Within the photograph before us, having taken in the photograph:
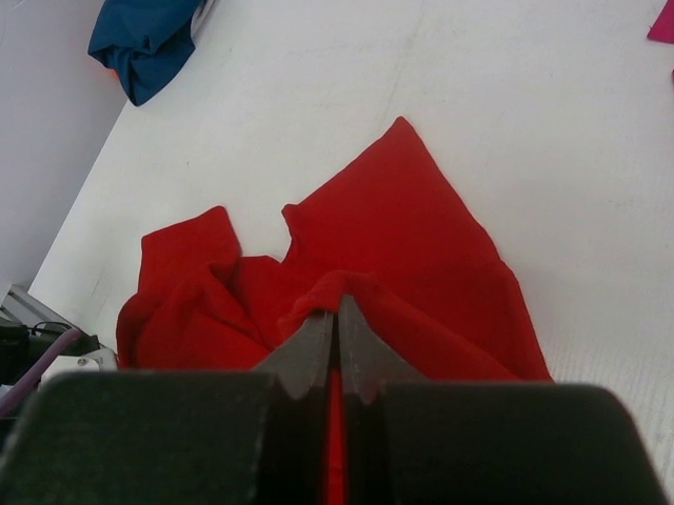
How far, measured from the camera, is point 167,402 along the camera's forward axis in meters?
0.03

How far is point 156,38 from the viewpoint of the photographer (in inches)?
25.88

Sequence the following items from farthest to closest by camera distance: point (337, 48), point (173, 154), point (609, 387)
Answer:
point (173, 154), point (337, 48), point (609, 387)

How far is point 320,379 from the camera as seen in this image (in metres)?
0.08

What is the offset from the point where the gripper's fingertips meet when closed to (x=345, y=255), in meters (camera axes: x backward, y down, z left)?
(-0.233, -0.020, -0.008)

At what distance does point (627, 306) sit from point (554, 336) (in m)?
0.05

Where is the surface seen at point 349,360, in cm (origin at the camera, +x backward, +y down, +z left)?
(-8.9, 2.2, -0.2)

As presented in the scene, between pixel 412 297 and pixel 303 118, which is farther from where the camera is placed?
pixel 303 118

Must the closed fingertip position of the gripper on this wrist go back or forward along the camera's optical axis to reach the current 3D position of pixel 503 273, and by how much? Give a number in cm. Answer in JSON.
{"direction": "forward", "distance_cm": 14.8}

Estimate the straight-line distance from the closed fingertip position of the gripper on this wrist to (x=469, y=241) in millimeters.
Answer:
206

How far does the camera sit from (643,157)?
28.6 centimetres

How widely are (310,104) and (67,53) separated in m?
0.56

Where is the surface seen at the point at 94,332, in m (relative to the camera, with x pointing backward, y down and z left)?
(-0.558, 0.103, 0.334)

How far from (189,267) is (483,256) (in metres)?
0.34

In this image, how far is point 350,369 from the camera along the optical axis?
8.4cm

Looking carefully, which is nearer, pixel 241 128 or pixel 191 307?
pixel 191 307

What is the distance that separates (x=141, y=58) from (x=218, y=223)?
0.40 m

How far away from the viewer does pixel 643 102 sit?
299mm

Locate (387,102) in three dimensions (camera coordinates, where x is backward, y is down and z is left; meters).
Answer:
(-0.431, -0.164, -0.051)

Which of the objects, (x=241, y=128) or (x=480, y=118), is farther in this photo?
(x=241, y=128)

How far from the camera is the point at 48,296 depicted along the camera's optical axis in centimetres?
66.6

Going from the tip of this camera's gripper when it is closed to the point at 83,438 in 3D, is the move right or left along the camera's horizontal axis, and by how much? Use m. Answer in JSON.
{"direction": "left", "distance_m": 0.018}

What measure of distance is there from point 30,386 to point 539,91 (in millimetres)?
485

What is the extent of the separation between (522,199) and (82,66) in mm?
835

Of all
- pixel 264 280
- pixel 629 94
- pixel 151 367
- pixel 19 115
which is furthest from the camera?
pixel 19 115

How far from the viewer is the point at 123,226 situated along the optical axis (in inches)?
24.34

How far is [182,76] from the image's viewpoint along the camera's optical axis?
27.43 inches
